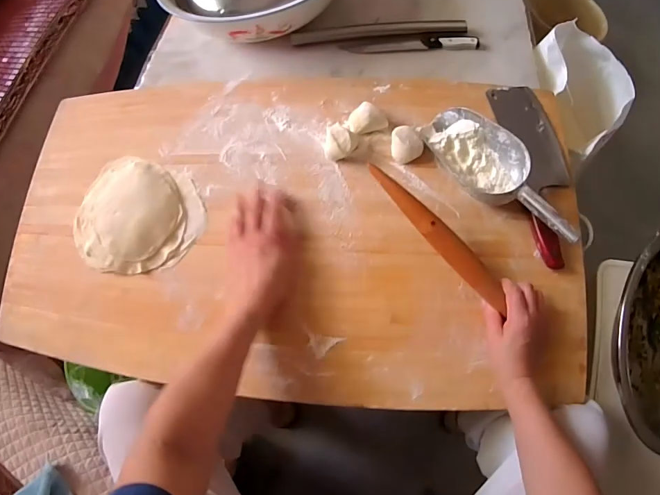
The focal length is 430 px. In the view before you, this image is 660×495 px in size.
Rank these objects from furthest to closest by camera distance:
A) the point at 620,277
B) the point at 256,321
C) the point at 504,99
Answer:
the point at 504,99 → the point at 620,277 → the point at 256,321

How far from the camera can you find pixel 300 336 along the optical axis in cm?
54.5

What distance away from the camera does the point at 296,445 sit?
938 mm

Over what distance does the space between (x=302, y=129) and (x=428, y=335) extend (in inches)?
14.01

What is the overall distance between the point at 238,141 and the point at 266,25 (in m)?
0.208

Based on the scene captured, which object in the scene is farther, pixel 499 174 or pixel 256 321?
pixel 499 174

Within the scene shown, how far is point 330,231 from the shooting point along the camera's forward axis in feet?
1.924

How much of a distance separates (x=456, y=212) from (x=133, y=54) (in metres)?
1.134

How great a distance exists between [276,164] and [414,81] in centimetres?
26.6

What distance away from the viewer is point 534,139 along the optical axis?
0.584 metres

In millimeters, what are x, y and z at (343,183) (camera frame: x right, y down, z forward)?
(20, -92, 611)

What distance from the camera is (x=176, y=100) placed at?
0.688 meters

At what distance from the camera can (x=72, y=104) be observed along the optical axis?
0.711 m

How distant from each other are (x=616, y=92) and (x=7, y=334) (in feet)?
3.993

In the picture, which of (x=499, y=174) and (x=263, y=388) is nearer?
(x=263, y=388)

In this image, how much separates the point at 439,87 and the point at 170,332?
0.556 m

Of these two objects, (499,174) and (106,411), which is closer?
(106,411)

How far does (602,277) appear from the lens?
0.561 meters

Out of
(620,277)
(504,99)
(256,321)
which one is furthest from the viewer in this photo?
(504,99)

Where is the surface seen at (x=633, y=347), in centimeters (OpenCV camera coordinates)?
(47.2, 15.9, 52.6)

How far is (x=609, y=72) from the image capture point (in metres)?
0.662

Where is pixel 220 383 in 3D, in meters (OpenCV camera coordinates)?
(-0.111, 0.142, 0.416)

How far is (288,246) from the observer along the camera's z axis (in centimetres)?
56.8
